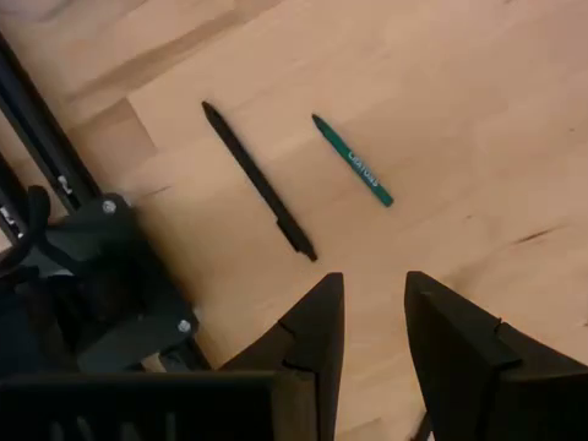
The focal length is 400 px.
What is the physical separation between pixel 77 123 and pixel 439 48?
0.921 feet

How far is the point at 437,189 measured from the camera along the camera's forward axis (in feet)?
0.97

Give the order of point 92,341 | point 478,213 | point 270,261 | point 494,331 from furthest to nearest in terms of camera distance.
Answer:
point 270,261, point 478,213, point 92,341, point 494,331

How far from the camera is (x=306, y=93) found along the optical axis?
29.7 cm

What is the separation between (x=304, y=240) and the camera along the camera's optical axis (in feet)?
1.04

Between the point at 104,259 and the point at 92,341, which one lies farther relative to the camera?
the point at 104,259

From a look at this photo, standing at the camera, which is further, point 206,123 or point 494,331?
point 206,123

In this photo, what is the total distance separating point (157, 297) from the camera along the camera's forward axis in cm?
31.9

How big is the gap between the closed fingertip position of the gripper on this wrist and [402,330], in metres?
0.24

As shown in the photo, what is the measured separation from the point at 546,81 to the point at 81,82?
34.8 cm

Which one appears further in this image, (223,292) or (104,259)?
(223,292)

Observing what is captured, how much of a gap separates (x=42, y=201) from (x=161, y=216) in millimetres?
80

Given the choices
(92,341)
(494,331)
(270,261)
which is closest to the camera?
(494,331)

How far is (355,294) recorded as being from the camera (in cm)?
32.2

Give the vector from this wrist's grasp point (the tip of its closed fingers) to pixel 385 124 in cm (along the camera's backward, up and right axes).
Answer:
(-18.5, 9.2, 4.7)

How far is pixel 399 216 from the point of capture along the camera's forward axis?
0.999 ft

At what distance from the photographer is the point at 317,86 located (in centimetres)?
29.5

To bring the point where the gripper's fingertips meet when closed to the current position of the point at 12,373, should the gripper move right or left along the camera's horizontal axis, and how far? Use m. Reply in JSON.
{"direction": "left", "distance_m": 0.147}

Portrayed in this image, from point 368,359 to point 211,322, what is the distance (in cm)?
13.7

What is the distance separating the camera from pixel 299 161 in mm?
308

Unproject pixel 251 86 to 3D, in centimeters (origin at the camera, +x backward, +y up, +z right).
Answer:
(-30.2, 10.0, -3.1)

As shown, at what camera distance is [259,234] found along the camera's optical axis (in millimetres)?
324

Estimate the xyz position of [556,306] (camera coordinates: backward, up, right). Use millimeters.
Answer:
(-300, -70, 214)

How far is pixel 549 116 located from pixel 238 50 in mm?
235

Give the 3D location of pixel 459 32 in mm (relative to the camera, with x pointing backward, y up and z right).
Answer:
(-273, 135, 119)

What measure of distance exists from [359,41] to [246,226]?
164mm

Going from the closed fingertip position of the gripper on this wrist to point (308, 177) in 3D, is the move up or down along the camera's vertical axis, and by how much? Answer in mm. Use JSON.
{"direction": "up", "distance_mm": 54}
